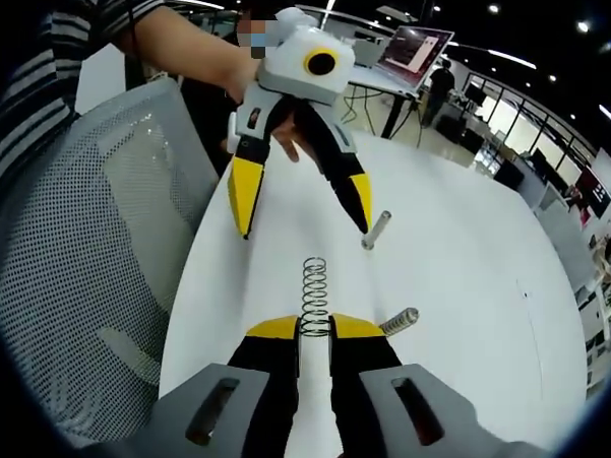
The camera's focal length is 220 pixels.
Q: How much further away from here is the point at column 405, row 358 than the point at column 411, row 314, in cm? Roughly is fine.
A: 2 cm.
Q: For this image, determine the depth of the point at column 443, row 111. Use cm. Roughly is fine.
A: The depth is 325 cm.
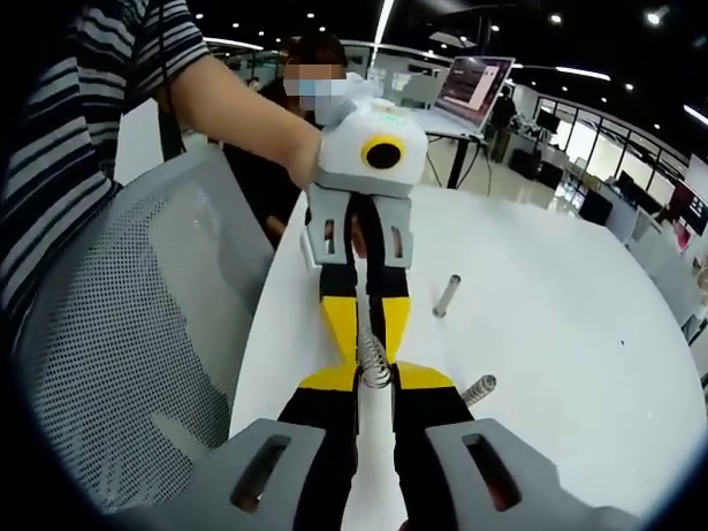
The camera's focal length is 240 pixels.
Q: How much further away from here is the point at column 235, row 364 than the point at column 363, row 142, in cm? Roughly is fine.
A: 9 cm.
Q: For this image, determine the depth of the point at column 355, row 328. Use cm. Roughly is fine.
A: The depth is 15 cm.
